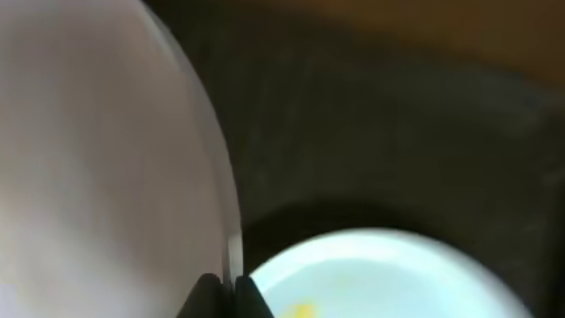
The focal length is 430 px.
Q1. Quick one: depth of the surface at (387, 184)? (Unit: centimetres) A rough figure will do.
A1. 26cm

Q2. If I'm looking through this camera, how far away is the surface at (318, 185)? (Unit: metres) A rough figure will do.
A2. 0.26m

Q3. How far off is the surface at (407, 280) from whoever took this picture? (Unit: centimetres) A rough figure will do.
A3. 25cm

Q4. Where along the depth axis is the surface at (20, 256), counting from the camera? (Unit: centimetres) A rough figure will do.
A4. 12cm

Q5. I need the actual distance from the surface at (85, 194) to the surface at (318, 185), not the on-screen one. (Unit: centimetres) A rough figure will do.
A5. 16cm

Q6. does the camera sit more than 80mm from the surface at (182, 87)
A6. yes

